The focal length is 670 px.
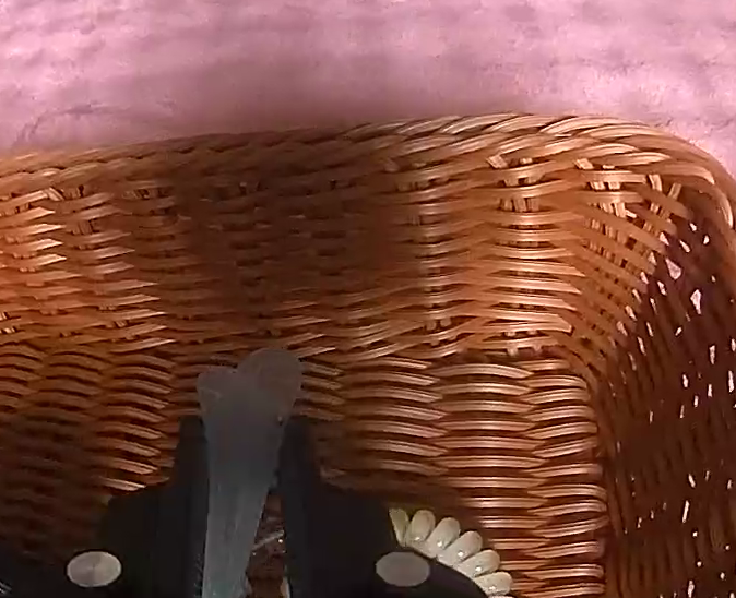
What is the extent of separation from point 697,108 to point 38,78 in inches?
11.98

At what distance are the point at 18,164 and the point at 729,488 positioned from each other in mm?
196

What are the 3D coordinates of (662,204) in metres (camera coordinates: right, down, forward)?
(0.071, -0.022, 0.149)

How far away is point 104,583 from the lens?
2.87 inches

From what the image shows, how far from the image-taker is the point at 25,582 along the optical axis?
0.070 metres

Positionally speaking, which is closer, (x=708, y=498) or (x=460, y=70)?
(x=708, y=498)

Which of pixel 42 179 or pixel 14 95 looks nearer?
pixel 42 179

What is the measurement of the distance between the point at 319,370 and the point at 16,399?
0.095 m

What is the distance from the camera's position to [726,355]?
0.126 m

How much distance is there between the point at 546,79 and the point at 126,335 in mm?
185

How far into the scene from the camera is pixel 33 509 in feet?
0.541

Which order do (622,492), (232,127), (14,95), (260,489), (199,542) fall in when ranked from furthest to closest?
1. (14,95)
2. (232,127)
3. (622,492)
4. (260,489)
5. (199,542)

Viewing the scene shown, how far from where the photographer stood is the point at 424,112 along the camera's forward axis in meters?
0.247

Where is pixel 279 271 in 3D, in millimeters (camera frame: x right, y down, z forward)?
(-24, -7, 180)

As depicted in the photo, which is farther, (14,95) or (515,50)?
(14,95)

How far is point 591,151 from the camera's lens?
0.493ft

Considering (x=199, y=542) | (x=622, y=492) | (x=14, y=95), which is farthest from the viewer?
(x=14, y=95)

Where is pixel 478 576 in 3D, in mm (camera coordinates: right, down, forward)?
(26, 60, 137)

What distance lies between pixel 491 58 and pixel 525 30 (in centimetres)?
2.7

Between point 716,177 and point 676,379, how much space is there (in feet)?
0.151

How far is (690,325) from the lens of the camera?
0.141 m

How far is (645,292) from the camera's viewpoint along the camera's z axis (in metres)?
0.159

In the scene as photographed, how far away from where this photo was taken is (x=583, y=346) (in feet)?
0.582
